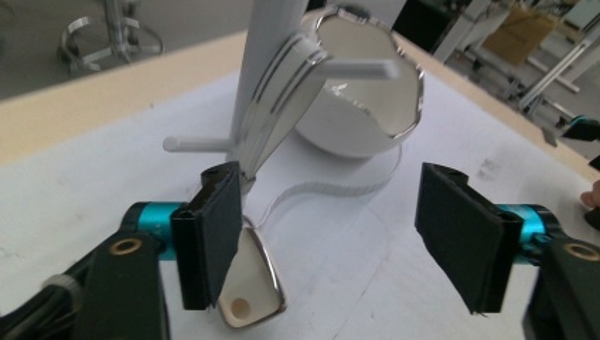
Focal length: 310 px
### What is the depth value of pixel (249, 61), in centimeters?
13.1 centimetres

### Estimate how far from the lens pixel (205, 301) is. Give it in centimeters.
7.4 centimetres

### How far is pixel (351, 316) located from pixel (205, 301), in centimeters?
16.6 centimetres

### Does the gap between the lens and pixel (251, 91) exceed 20 centimetres?
No

### How far back is pixel (214, 33) relative to pixel (23, 88), as seen by the camera, in centimeters?
53.5 centimetres

### Compare the depth of pixel (471, 255) and pixel (351, 316); which is closer to the camera?
Pixel (471, 255)

